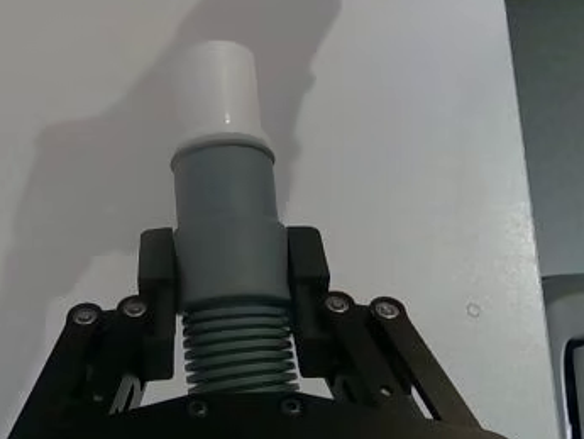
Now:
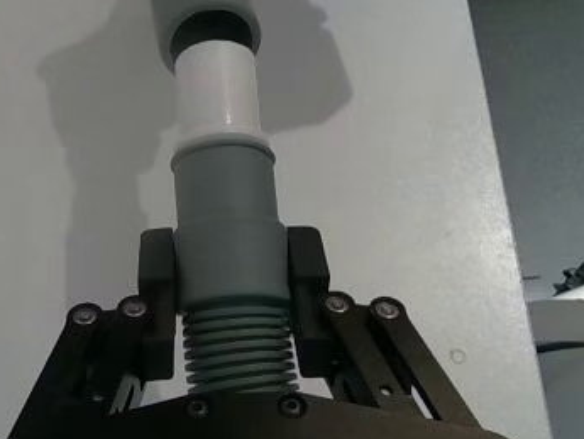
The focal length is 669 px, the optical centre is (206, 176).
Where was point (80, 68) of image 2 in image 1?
[151, 57]
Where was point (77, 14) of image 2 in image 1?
[149, 9]
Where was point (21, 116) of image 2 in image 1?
[99, 98]
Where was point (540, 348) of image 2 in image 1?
out of view
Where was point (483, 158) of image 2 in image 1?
[510, 141]
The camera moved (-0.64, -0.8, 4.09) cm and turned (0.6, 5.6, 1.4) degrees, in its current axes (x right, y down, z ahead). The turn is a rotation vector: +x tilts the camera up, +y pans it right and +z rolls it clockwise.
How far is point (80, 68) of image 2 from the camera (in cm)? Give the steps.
Match in image 1: (151, 57)
Lens distortion: small
Without the rotation = (151, 57) rotated by (-0.6, -5.6, -1.4) degrees = (82, 65)
Disparity in y = 65 - 68 = -3 px, too small to triangulate
Estimated depth ~ 32.4 cm
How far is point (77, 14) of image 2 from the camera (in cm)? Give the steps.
Match in image 1: (149, 9)
Lens distortion: small
Without the rotation = (149, 9) rotated by (-0.6, -5.6, -1.4) degrees = (79, 16)
Disparity in x = 79 - 77 = 2 px, too small to triangulate
Estimated depth ~ 34.2 cm
